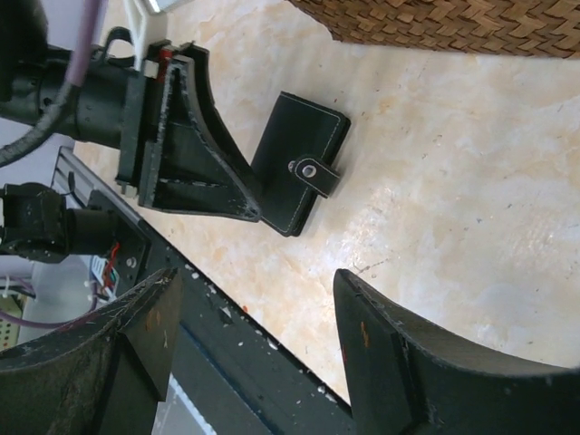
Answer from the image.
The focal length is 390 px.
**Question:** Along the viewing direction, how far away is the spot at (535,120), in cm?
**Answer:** 22.7 cm

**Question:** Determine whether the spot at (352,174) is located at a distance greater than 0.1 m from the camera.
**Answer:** yes

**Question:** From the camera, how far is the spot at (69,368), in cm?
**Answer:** 6.1 cm

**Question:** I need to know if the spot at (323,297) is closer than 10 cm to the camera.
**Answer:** no

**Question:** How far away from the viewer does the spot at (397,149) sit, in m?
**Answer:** 0.280 m

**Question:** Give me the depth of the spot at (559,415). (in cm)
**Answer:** 4.2 cm

